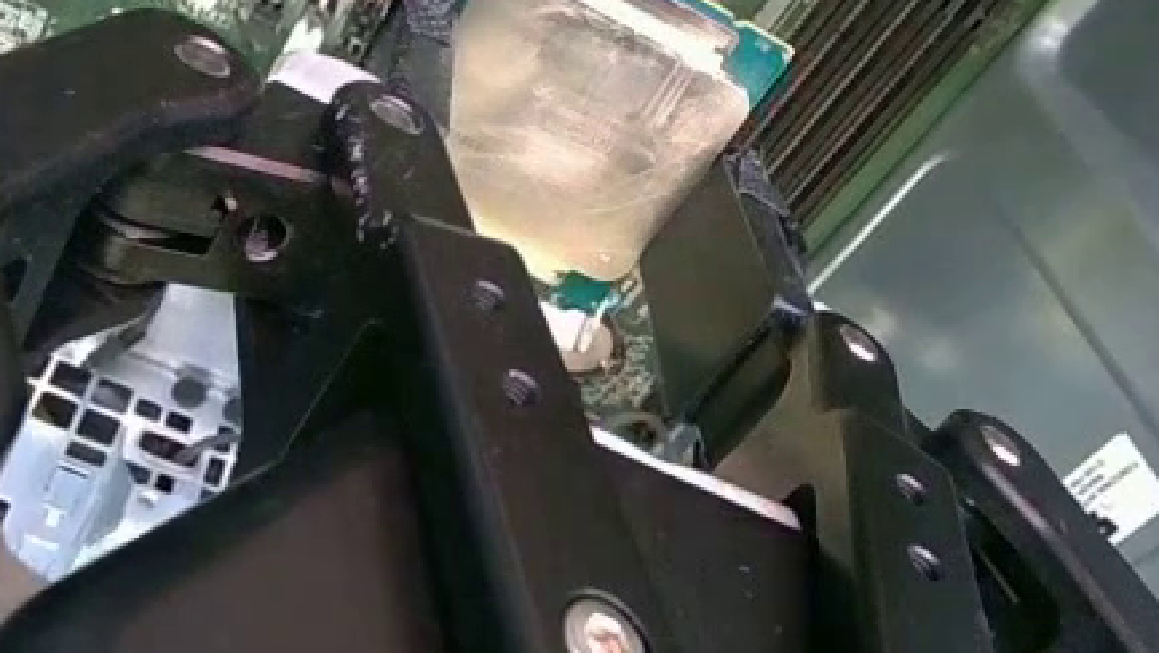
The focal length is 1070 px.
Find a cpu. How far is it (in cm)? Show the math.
Position in the image: (598, 105)
Opposite edges: (450, 43), (694, 177)
Span in the image = √((694 − 450)² + (177 − 43)²) = 278 px
True span ≈ 4.0 cm
Distance from the camera = focal length × true span / span in the image = 1070 × 4.0 / 278 = 15.4 cm
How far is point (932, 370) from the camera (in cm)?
23.4
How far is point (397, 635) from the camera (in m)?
0.064
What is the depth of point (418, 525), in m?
0.072
